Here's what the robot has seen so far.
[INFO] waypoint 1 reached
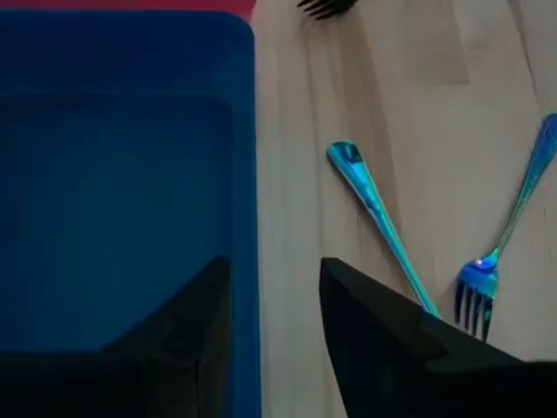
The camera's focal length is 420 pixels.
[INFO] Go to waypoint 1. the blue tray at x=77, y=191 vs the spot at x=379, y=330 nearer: the spot at x=379, y=330
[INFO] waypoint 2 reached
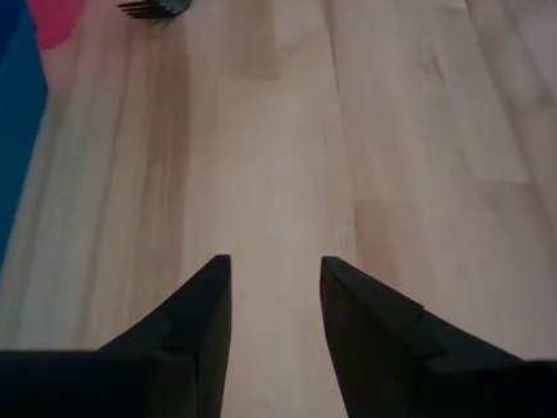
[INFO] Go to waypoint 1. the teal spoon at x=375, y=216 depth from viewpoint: 26 centimeters
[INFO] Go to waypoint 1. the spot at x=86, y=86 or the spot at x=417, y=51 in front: the spot at x=86, y=86
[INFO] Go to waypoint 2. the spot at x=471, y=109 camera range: 34 centimeters
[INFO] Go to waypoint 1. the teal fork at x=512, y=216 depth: 28 centimeters
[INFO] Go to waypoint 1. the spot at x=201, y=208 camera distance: 26 centimeters
